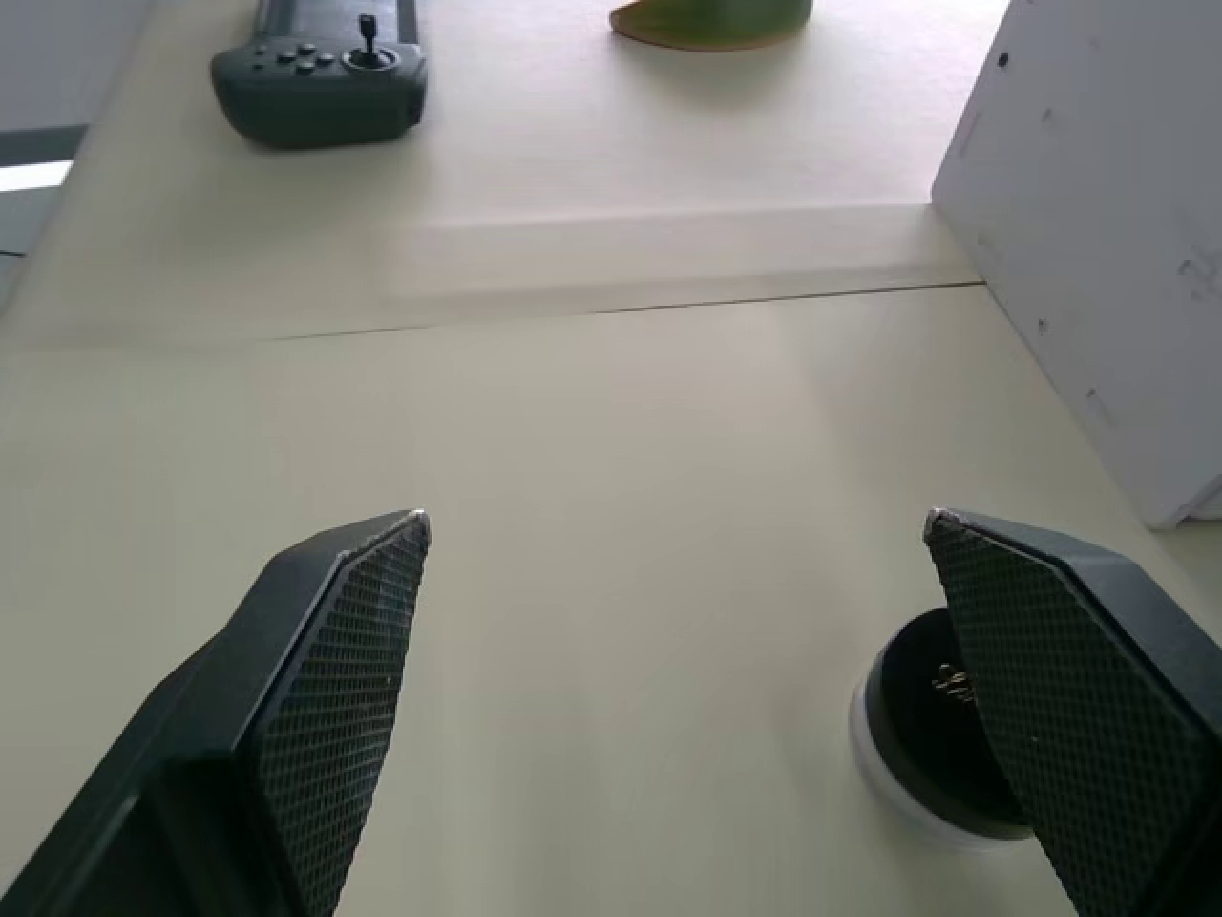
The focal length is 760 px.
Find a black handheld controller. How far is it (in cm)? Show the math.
Location: (312, 81)
Edges: (212, 74), (424, 74)
Apparent span = 424 - 212 = 212 px
Actual span: about 9.5 cm
Distance = focal length * actual span / apparent span = 760 * 9.5 / 212 = 34.1 cm
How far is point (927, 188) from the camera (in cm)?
36.3
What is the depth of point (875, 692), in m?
0.181
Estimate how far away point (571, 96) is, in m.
0.412
